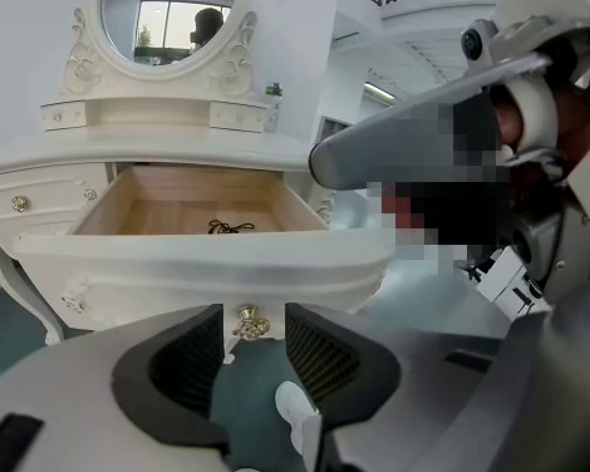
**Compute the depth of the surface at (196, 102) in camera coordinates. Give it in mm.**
450

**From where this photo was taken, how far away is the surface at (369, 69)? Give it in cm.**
334.6

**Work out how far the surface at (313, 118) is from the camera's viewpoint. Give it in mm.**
723

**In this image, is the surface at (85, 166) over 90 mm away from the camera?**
yes

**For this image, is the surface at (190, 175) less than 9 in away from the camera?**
no

